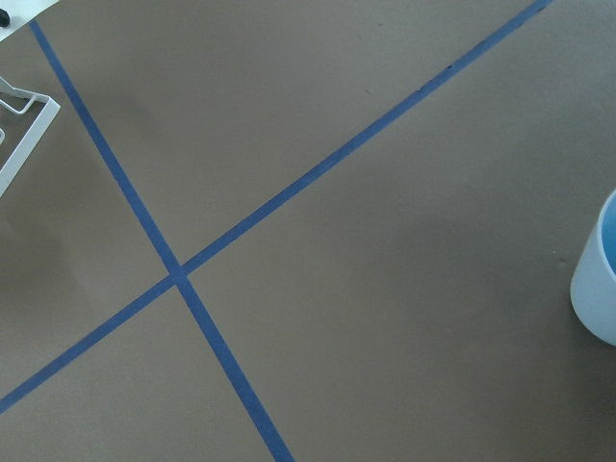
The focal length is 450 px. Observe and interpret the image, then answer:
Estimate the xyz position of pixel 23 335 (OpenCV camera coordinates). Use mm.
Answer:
(-221, 79, 346)

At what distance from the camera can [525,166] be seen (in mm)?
307

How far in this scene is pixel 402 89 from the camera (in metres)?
0.356

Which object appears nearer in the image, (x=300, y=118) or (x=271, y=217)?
(x=271, y=217)

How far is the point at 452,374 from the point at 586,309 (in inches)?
3.23

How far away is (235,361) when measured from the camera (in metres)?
0.300

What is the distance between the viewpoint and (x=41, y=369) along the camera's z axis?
1.083 ft

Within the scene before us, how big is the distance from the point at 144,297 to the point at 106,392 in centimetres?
6.9

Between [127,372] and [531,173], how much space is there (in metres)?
0.311

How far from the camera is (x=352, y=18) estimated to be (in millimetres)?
399

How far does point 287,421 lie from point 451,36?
320mm

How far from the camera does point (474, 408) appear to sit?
0.843 ft

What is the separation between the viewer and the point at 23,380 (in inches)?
13.00

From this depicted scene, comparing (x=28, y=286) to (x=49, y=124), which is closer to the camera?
(x=28, y=286)

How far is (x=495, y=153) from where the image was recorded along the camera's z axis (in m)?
0.316

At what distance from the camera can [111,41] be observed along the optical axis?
1.524 feet

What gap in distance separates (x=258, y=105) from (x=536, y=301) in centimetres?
26.2

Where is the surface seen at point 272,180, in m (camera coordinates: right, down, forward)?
(-0.028, -0.042, 0.350)

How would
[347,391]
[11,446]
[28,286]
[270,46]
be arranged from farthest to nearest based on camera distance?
[270,46] → [28,286] → [11,446] → [347,391]

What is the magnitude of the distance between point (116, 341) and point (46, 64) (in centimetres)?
32.9

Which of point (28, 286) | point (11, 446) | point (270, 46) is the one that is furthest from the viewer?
point (270, 46)

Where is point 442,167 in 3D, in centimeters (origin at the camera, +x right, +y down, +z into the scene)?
(9.6, -4.7, 32.1)

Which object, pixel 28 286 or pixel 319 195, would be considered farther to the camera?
pixel 28 286
